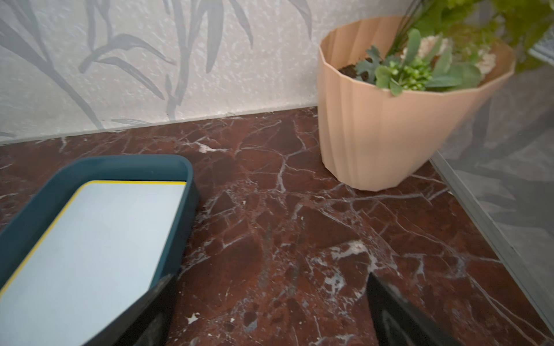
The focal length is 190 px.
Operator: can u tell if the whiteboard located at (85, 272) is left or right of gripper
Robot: left
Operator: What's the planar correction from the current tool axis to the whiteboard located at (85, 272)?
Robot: left: 10.1 inches, down: 5.7 inches
